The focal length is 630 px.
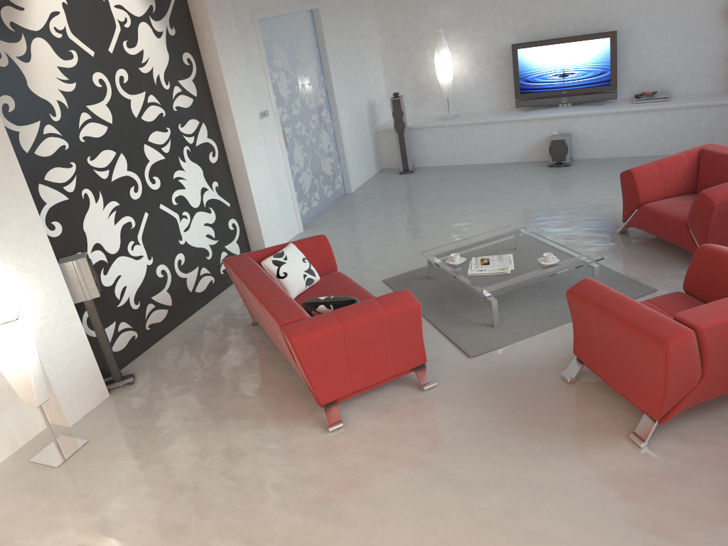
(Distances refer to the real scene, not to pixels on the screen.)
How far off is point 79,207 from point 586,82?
22.0 ft

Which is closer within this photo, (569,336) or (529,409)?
(529,409)

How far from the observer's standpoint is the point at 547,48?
857 cm

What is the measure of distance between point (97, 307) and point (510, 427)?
334 centimetres

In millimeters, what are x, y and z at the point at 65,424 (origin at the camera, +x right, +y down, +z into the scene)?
(-2189, 1109, 4628)

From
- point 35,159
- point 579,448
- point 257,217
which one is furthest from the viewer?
point 257,217

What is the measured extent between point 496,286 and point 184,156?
314 cm

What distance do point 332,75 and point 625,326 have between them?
6037mm

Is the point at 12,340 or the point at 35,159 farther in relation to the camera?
the point at 35,159

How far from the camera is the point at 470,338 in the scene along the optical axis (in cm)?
482

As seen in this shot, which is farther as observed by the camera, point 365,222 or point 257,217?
point 365,222

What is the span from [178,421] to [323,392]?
1155mm

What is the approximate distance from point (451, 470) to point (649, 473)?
1035 mm

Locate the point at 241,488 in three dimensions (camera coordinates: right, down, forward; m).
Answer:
(-0.72, 1.27, 3.71)

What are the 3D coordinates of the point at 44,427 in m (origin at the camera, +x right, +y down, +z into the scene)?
(-2.36, 1.14, 4.66)

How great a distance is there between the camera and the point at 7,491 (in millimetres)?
4056

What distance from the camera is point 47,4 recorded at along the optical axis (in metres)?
4.59

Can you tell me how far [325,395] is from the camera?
4092mm

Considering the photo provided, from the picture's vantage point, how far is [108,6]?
5.08m

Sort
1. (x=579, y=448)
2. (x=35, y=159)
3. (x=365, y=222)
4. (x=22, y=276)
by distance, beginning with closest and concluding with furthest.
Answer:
1. (x=579, y=448)
2. (x=22, y=276)
3. (x=35, y=159)
4. (x=365, y=222)

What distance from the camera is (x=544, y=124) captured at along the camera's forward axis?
341 inches

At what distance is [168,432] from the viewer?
436 centimetres

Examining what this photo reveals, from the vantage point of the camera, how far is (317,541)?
325cm
